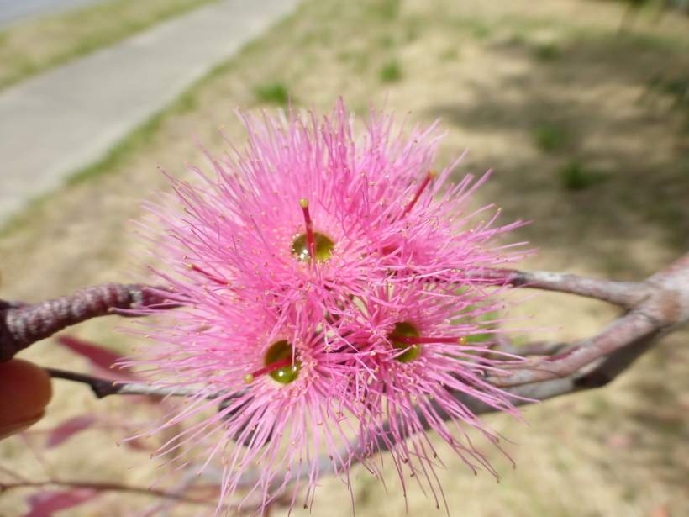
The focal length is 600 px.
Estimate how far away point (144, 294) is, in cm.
9.3
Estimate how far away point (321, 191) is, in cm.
10.2
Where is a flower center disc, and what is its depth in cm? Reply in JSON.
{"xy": [281, 356], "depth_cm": 9.7}
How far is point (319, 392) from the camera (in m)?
0.095
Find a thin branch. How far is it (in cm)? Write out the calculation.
Position in the image: (571, 284)
Edges: (467, 272), (647, 296)
Apparent size = sqrt((647 - 467)**2 + (296 - 272)**2) = 182 px
True size ~ 2.7 cm
Depth = focal length * true size / apparent size = 600 * 2.7 / 182 = 8.9 cm
